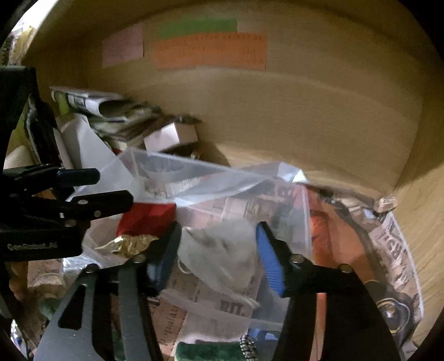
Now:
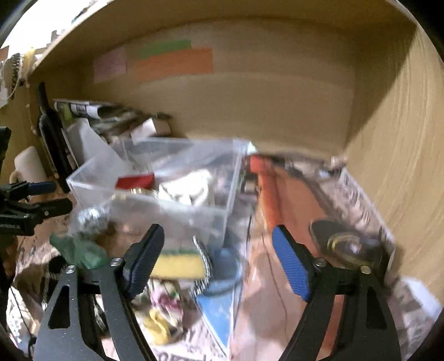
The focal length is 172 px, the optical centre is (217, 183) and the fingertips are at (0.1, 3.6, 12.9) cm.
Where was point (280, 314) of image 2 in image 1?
out of view
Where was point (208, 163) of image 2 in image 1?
[245, 191]
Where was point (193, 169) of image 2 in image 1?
[227, 200]
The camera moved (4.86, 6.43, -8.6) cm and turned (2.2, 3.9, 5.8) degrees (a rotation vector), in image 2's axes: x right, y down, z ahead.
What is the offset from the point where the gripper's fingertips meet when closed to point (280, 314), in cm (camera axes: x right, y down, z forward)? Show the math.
Same point in image 1: out of view, so can't triangulate
Depth by eye: about 11.9 cm
Right of the camera: about 6.0 cm
Down from the camera: about 12.4 cm
Offset = (right, down, depth) - fingertips = (6.0, 12.4, 11.9) - (0.1, 3.6, 12.9) = (5.9, 8.8, -1.0) cm
Between the fingers? no
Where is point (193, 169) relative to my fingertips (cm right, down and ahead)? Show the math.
Same point in image 1: (227, 200)
Lens distortion: small
Corrected for the turn = (227, 200) rotated by (-2.2, -3.9, -5.8) degrees = (217, 206)
Shift in y = 206 - 169 = 37 px
Pixels from centre = 206 - 183 = 23 px
Depth = (focal length * move down - pixels from centre * move ahead) / shift = (172 * 6.43 - 23 * (-8.6)) / 37 = (1105.96 - (-197.8)) / 37 = 1303.76 / 37 = 35.2 cm
Right of the camera = (x - centre x) * depth / focal length = (193 - 217) * 35.2 / 172 = -4.9 cm
Down from the camera = (y - centre y) * depth / focal length = (169 - 183) * 35.2 / 172 = -2.9 cm
Offset = (right, down, depth) - fingertips = (-4.9, -2.9, 35.2) - (0.1, 3.6, 12.9) = (-5.0, -6.5, 22.3) cm
Between the fingers? no
